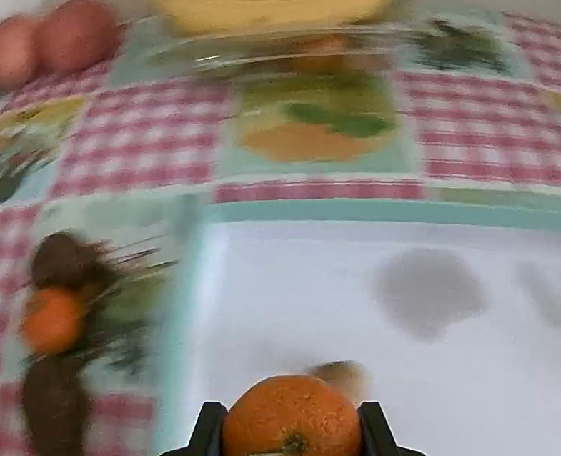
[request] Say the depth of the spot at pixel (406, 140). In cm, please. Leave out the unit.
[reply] 26.5
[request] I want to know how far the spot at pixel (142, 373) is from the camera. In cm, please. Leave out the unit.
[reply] 20.3
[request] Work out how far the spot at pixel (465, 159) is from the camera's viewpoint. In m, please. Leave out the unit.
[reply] 0.251
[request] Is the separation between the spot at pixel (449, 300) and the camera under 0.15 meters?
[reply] nope
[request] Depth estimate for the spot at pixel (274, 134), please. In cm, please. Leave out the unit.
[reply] 27.9
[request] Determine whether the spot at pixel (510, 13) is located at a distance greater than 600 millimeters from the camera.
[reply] nope
